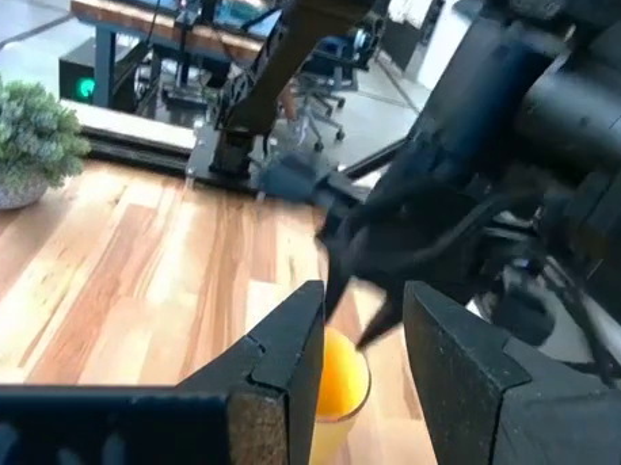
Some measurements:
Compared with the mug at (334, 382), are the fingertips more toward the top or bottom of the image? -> top
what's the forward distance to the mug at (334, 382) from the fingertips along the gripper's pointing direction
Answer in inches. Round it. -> roughly 7 inches
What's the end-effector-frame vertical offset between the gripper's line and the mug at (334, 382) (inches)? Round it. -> down 7 inches
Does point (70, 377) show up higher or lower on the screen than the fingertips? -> lower
